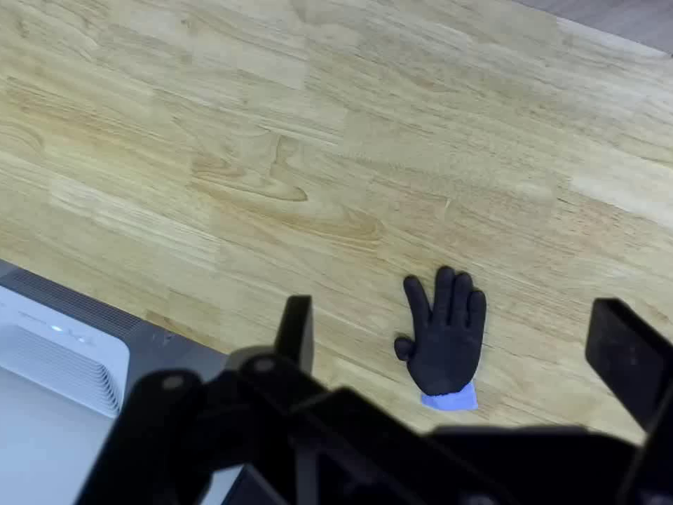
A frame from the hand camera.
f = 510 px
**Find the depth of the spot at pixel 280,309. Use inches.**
26.8 in.

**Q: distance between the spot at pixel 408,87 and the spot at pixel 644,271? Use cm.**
30.5 cm.

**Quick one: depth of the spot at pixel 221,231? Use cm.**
65.7 cm.

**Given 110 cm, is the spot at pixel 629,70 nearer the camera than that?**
Yes.

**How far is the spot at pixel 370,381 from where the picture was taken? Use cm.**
68.4 cm.

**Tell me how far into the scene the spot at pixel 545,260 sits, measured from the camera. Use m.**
0.542 m.

